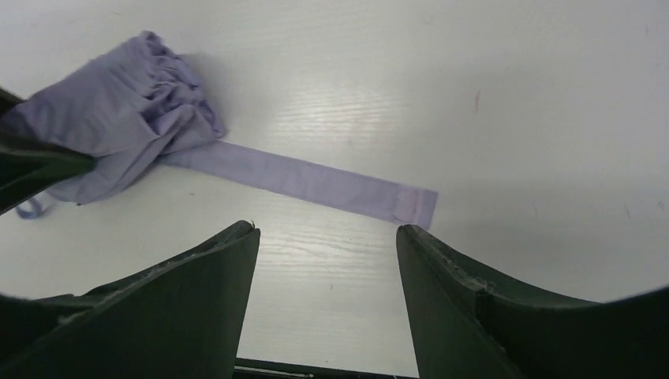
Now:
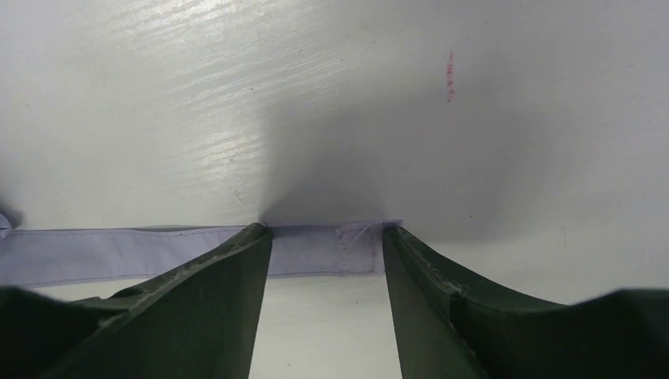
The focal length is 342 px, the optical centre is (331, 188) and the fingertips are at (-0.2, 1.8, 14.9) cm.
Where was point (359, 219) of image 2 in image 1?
[412, 184]
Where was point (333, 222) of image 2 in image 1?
[397, 181]
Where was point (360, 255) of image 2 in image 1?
[406, 208]
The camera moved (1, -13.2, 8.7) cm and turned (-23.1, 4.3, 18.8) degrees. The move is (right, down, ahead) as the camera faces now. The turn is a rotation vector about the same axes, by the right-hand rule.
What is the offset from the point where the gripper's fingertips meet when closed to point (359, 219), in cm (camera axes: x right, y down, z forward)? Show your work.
Same point in image 1: (412, 184)
Lens distortion: small
Without the rotation = (412, 184) rotated by (23.1, -4.3, -18.8) degrees = (362, 16)
Shift in y = 16 − 219 = -203 px
Pixels from centre = 16 − 188 = -172 px
Depth = (focal length × move down − pixels from centre × move ahead) / shift = (342 × (-13.2) − (-172) × 8.7) / (-203) = (-4514.4 − (-1496.4)) / (-203) = -3018 / (-203) = 14.9 cm
Right of the camera = (x − centre x) × depth / focal length = (359 − 331) × 14.9 / 342 = 1.2 cm
Down from the camera = (y − centre y) × depth / focal length = (219 − 188) × 14.9 / 342 = 1.4 cm
Offset = (right, down, depth) − fingertips = (1.2, 1.4, 14.9) − (-0.2, 1.8, 14.9) = (1.4, -0.4, 0.0) cm
Would closing now pinch that exact spot? yes
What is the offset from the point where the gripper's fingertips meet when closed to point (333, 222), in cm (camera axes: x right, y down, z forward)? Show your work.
Same point in image 1: (397, 181)
Lens distortion: small
Without the rotation = (397, 181) rotated by (23.1, -4.3, -18.8) degrees = (346, 18)
Shift in y = 18 − 222 = -204 px
Pixels from centre = 18 − 188 = -170 px
Depth = (focal length × move down − pixels from centre × move ahead) / shift = (342 × (-13.2) − (-170) × 8.7) / (-204) = (-4514.4 − (-1479)) / (-204) = -3035.4 / (-204) = 14.9 cm
Right of the camera = (x − centre x) × depth / focal length = (333 − 331) × 14.9 / 342 = 0.1 cm
Down from the camera = (y − centre y) × depth / focal length = (222 − 188) × 14.9 / 342 = 1.5 cm
Offset = (right, down, depth) − fingertips = (0.1, 1.5, 14.9) − (-0.2, 1.8, 14.9) = (0.3, -0.3, 0.0) cm
Would closing now pinch that exact spot? yes
